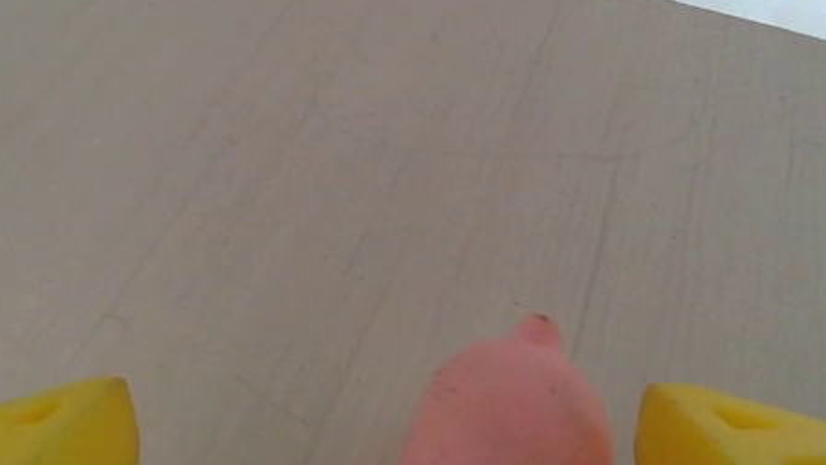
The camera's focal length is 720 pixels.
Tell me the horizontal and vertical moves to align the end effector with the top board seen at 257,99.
Left 3.0 centimetres and up 1.2 centimetres.
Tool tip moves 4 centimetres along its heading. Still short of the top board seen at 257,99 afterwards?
Yep.
